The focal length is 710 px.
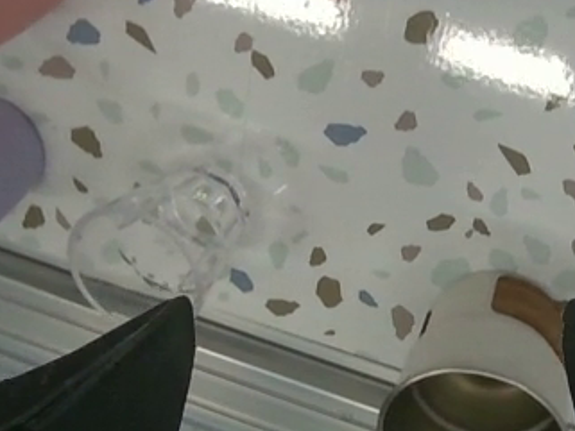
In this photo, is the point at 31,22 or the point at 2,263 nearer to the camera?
the point at 31,22

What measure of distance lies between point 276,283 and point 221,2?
0.145 metres

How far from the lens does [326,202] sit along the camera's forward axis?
0.344 m

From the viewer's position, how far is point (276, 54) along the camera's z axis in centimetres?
32.0

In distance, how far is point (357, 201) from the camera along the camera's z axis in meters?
0.338

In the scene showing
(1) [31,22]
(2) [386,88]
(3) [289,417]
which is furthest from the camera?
(3) [289,417]

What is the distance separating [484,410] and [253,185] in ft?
0.520

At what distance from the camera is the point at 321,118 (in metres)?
0.325

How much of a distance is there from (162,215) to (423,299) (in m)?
0.140

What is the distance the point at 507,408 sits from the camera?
1.074 feet

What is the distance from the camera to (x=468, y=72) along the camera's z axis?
29.0cm

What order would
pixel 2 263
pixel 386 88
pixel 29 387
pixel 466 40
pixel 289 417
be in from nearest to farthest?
1. pixel 29 387
2. pixel 466 40
3. pixel 386 88
4. pixel 289 417
5. pixel 2 263

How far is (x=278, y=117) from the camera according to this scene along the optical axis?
0.334 metres

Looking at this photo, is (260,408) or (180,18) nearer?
(180,18)

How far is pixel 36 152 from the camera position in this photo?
389 mm

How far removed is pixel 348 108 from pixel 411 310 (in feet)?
0.358

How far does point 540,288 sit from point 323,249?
0.108 m

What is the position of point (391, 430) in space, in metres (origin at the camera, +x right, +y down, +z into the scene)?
(0.044, 0.091, 0.293)

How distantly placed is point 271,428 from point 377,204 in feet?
0.558

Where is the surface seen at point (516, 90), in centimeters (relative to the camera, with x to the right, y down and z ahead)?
(9.5, -5.2, 28.6)

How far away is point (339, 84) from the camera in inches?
12.40

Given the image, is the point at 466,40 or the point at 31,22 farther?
the point at 31,22

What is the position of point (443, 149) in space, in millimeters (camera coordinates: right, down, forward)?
(69, -30, 309)
